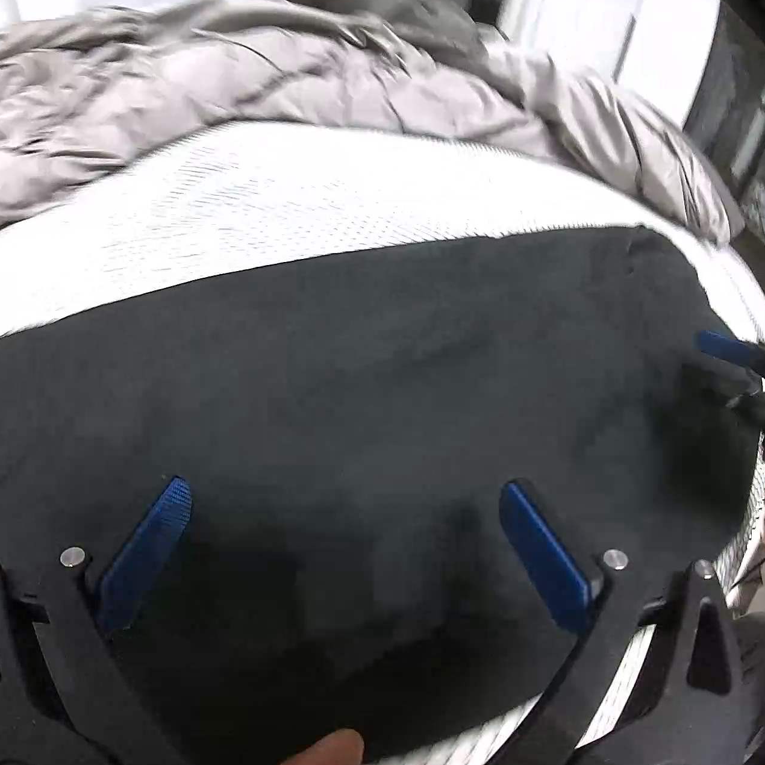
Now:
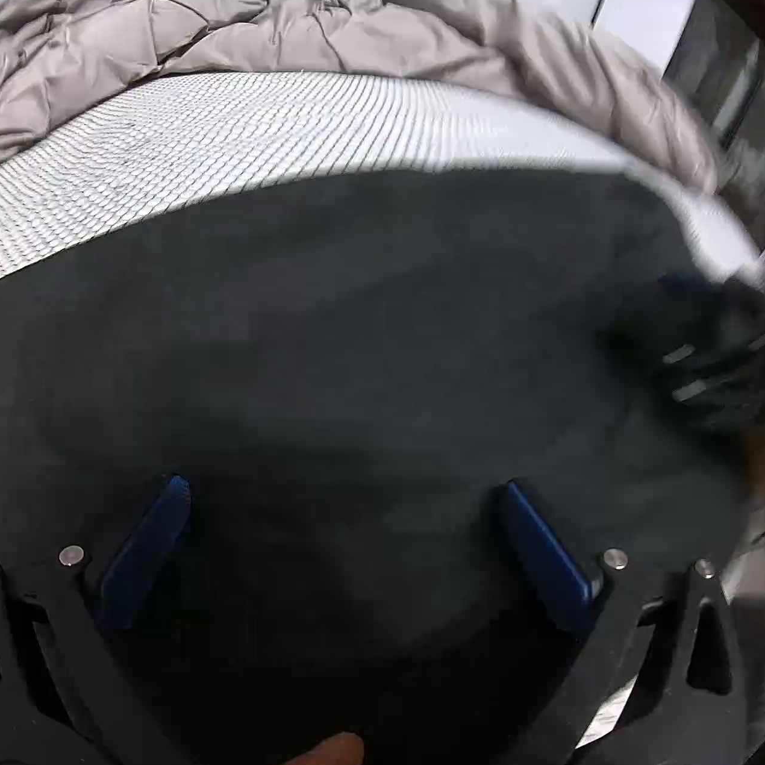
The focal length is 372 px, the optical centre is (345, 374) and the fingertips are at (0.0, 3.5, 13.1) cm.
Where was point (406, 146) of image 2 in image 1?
[462, 211]
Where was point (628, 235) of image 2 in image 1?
[647, 283]
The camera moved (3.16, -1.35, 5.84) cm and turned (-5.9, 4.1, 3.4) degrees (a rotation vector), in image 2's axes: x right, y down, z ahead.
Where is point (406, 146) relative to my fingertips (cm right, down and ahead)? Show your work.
In image 1: (462, 211)
Lens distortion: too large to triangulate
Depth ≈ 25.2 cm
Right of the camera ≈ 4.9 cm
Down from the camera ≈ -18.0 cm
Offset = (right, down, depth) - fingertips = (4.9, -18.0, 25.2) - (0.0, 3.5, 13.1) = (4.9, -21.5, 12.1) cm
Between the fingers? no
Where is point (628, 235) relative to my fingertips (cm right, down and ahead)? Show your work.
In image 1: (647, 283)
Lens distortion: too large to triangulate
Depth ≈ 20.7 cm
Right of the camera ≈ 21.5 cm
Down from the camera ≈ -10.6 cm
Offset = (right, down, depth) - fingertips = (21.5, -10.6, 20.7) - (0.0, 3.5, 13.1) = (21.5, -14.1, 7.6) cm
Between the fingers? no
